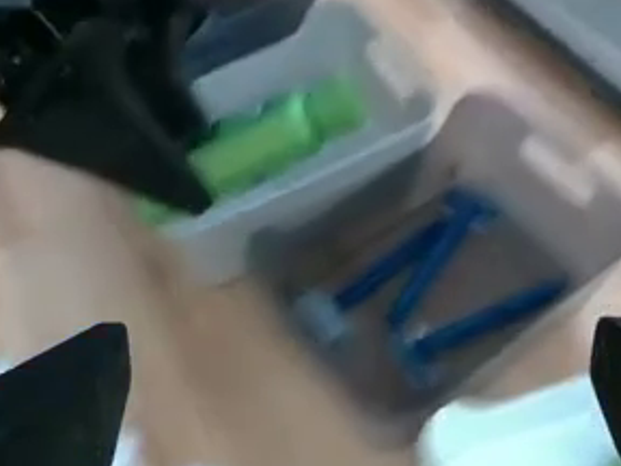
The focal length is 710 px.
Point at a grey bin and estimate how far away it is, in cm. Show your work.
Position in the image: (561, 234)
Opposite edges: (315, 352), (575, 153)
Size in pixels = √((575 − 315)² + (352 − 153)²) = 327 px
Physical size ≈ 20.1 cm
Distance from the camera = focal length × physical size / size in pixels = 710 × 20.1 / 327 = 43.6 cm
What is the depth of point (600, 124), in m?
0.53
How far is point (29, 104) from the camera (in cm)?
24.4
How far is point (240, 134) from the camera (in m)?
0.27
